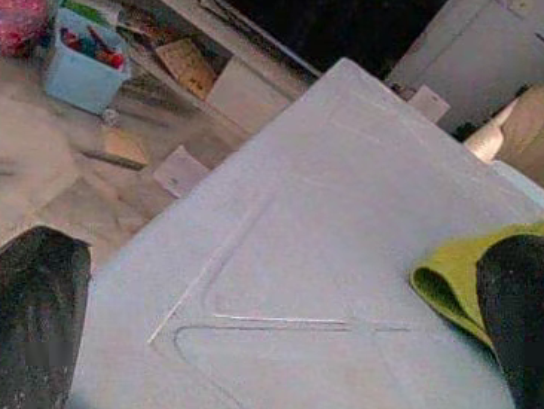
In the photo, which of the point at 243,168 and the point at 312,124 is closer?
the point at 243,168

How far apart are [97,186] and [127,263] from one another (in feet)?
4.621

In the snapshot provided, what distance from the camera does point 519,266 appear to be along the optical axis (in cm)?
9.4

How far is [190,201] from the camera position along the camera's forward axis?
0.795ft

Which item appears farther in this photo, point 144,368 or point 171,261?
point 171,261

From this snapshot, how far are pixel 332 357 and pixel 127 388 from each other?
0.091 m

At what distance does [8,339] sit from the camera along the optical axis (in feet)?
0.220

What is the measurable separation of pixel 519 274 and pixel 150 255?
131 mm

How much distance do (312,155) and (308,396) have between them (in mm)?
223

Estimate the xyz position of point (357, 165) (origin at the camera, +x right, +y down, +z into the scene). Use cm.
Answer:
(6.1, -2.8, 44.2)

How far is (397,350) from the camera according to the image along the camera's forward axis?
10.03 inches

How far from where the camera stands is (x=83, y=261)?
9.7 centimetres

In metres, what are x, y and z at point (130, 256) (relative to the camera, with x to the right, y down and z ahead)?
(-0.046, 0.017, 0.191)

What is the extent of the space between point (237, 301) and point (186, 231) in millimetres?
34

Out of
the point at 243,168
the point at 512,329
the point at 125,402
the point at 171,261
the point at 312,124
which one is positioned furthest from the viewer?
the point at 312,124

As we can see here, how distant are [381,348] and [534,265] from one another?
165 millimetres

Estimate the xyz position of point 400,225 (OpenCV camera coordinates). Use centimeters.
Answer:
(8.1, 1.3, 39.0)

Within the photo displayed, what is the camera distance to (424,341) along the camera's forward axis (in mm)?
277

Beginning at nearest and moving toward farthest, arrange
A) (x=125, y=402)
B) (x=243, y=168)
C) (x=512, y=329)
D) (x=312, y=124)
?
(x=512, y=329) → (x=125, y=402) → (x=243, y=168) → (x=312, y=124)

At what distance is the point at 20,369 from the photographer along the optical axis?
0.069m

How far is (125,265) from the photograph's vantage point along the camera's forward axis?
18.7 cm

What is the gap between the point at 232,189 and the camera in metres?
0.276

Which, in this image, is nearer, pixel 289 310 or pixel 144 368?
pixel 144 368
